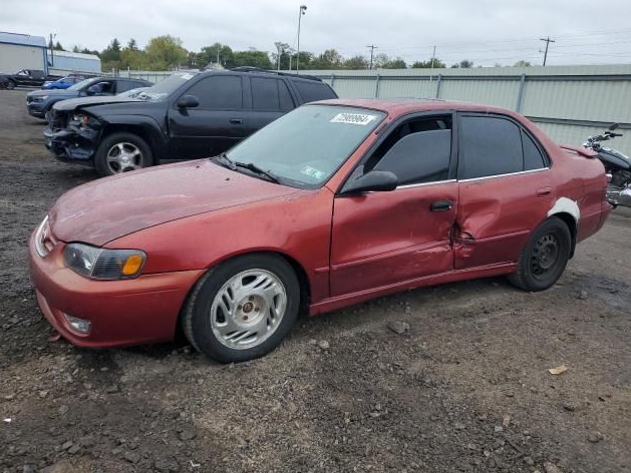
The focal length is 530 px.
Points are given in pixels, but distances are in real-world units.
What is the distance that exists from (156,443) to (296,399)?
2.45ft

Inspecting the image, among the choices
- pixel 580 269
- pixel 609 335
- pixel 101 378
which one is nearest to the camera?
pixel 101 378

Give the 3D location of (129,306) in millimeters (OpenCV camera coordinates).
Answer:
(-954, 358, 2728)

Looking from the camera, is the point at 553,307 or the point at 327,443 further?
the point at 553,307

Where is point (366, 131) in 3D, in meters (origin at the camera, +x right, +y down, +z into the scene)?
(0.35, -0.71, 3.59)

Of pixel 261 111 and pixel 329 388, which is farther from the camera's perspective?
pixel 261 111

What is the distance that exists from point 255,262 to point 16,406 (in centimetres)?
138

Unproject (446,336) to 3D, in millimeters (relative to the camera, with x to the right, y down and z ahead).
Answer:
(909, 691, 3670)

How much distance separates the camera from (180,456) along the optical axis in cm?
236

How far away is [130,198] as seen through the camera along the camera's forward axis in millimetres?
3212

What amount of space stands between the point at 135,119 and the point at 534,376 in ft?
20.4

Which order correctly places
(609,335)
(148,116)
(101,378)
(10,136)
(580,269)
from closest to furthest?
(101,378) → (609,335) → (580,269) → (148,116) → (10,136)

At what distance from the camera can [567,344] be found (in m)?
3.68

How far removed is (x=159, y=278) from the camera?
276 cm

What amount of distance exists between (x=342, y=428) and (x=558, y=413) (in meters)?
1.20

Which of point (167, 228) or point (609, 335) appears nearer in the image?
point (167, 228)

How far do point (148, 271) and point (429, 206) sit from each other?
1.96m

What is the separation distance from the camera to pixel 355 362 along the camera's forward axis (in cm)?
323

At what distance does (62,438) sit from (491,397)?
7.21 feet

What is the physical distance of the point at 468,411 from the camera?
2825mm

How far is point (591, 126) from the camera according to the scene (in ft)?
38.8

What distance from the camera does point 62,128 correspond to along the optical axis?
7.90m

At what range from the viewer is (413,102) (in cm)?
397
